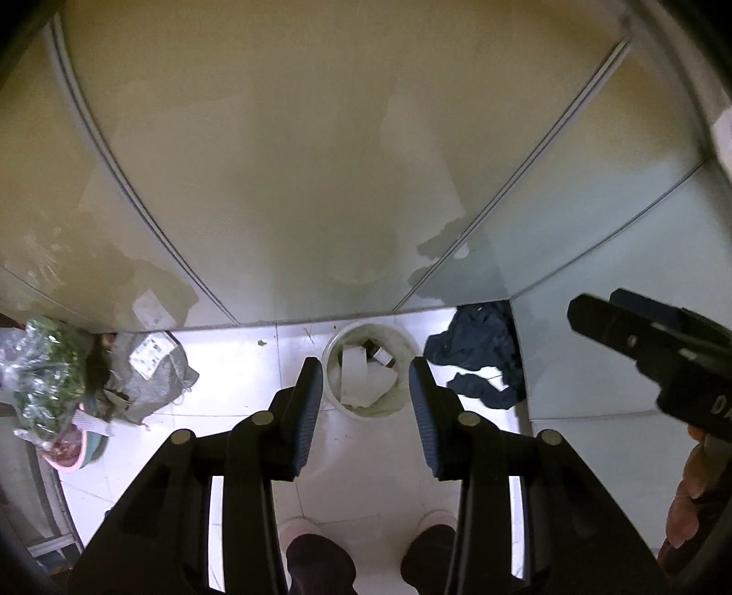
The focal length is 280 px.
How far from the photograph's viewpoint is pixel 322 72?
111 millimetres

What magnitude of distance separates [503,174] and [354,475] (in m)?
0.602

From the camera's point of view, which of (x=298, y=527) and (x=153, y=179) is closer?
(x=153, y=179)

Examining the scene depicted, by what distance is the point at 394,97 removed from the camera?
5.23 inches

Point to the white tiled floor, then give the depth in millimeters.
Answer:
(238, 361), 567 millimeters

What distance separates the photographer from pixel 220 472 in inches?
2.43

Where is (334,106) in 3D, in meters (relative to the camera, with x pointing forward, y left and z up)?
(0.135, 0.019, 0.109)

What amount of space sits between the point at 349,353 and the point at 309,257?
0.279 meters

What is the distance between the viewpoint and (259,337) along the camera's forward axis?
0.594m

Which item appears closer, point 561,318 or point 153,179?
point 153,179

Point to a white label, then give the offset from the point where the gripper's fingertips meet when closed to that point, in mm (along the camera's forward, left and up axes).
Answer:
(153, 352), offset (346, 473, -92)

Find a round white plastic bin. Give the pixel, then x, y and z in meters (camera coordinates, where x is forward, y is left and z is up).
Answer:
[369, 375], at (0.555, -0.006, -0.164)

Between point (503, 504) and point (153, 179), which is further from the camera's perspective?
point (153, 179)

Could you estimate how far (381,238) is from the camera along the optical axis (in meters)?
0.300

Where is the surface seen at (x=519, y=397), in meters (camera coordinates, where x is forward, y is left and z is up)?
(0.661, -0.427, -0.287)

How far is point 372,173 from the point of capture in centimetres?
19.9

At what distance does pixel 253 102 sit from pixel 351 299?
0.397 m

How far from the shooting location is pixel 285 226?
0.820ft

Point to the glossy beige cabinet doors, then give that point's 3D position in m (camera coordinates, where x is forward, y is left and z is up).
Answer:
(298, 183), at (0.195, 0.052, 0.084)

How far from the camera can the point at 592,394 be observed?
400mm

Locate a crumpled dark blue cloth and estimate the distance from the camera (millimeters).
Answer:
(480, 361), 668 millimeters

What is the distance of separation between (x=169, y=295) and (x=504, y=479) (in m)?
0.441
